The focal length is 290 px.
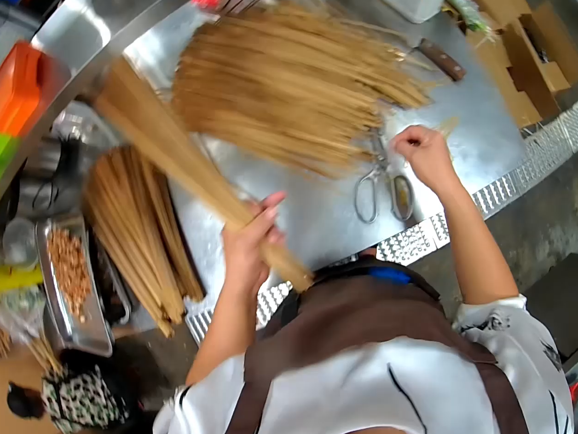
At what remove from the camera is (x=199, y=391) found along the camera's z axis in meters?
0.222

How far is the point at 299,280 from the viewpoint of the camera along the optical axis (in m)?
0.376

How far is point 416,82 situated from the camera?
1.588ft

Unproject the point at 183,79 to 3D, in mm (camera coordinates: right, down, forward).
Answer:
(-238, -310, 561)

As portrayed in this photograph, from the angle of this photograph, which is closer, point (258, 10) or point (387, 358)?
point (387, 358)

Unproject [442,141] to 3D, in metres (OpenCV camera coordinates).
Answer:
(0.220, -0.105, 0.352)

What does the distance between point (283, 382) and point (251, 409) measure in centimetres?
3.9

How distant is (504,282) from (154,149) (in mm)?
516

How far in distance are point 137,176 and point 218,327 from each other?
40.1cm

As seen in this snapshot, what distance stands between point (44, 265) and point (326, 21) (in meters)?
1.026

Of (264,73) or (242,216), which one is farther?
(264,73)

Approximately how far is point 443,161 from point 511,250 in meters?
1.451

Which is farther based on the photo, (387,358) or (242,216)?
(242,216)

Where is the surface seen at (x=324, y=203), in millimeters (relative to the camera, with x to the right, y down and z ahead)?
(68, -26, 551)

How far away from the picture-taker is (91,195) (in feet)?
1.976

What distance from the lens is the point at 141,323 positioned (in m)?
0.661

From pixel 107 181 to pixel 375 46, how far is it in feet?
2.218

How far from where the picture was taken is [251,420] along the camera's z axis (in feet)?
0.636

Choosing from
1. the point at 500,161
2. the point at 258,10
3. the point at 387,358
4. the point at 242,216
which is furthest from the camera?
the point at 258,10

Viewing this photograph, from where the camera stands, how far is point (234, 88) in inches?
20.97

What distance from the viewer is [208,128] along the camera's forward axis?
58.5cm

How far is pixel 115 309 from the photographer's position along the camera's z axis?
633 millimetres

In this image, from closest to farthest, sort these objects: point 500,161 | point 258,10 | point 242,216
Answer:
point 242,216 < point 500,161 < point 258,10
